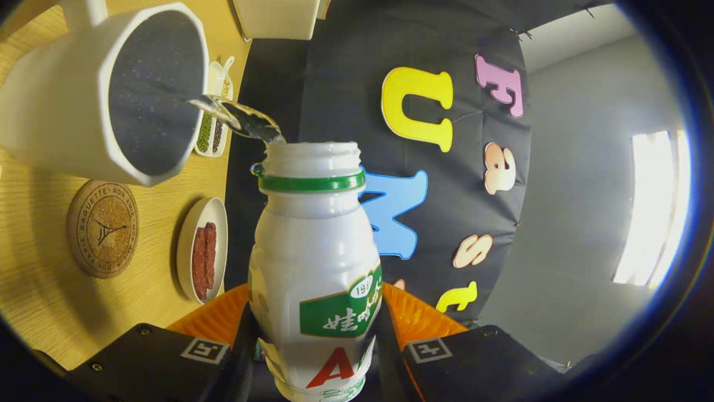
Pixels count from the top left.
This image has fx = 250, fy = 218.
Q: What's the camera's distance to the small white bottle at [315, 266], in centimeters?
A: 8.6 centimeters.
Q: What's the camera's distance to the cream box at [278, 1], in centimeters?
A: 28.1 centimeters.
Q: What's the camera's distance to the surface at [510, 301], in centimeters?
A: 121.9 centimeters.
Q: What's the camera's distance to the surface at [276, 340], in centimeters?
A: 9.1 centimeters.
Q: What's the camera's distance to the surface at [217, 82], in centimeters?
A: 33.4 centimeters.
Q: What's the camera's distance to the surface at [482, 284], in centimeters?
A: 110.3 centimeters.
